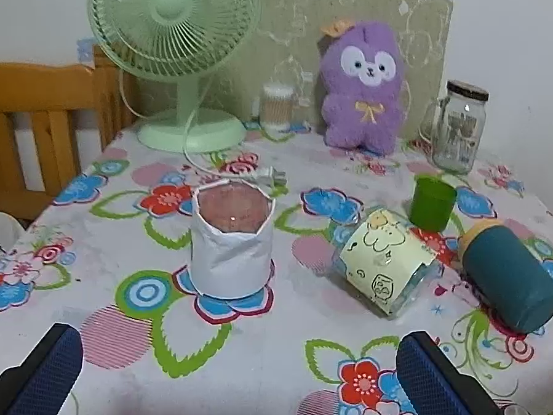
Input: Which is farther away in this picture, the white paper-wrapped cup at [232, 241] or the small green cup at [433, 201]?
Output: small green cup
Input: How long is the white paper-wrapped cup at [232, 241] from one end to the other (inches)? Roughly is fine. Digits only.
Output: 4
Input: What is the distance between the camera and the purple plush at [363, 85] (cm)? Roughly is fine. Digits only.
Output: 54
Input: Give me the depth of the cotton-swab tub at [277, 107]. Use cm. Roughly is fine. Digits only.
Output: 62
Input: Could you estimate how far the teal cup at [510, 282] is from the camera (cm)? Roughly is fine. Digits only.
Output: 25
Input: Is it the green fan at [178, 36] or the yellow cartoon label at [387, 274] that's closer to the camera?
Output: yellow cartoon label
